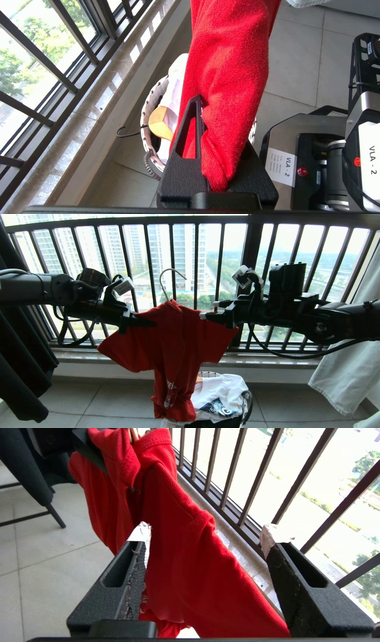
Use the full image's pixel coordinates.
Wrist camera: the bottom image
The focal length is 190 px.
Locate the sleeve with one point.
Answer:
(202, 570)

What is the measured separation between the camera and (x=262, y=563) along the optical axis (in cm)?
81.5

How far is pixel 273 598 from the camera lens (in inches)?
28.51

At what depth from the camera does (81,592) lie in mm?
993
